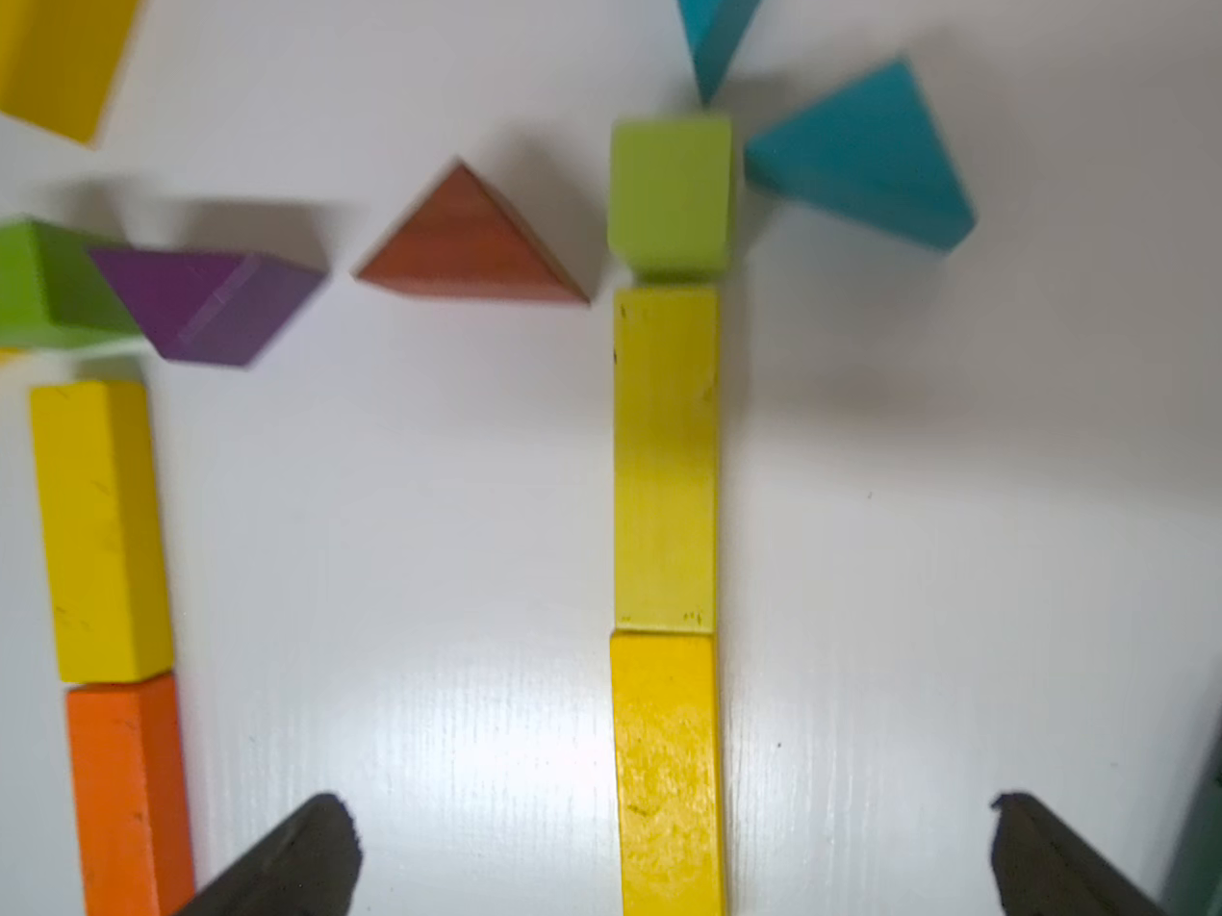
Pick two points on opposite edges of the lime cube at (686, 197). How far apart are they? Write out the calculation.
Physical size ≈ 3.3 cm
Opposite edges: (609, 197), (736, 197)
Apparent size = 736 - 609 = 127 px
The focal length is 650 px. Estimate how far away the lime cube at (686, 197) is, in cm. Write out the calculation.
Depth = focal length × physical size / apparent size = 650 × 3.3 / 127 = 16.9 cm
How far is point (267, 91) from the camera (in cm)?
21.0
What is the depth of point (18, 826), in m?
0.24
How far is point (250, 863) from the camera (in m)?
0.08
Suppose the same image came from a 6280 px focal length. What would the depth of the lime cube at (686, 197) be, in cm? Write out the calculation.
Depth = focal length × physical size / apparent size = 6280 × 3.3 / 127 = 163.2 cm
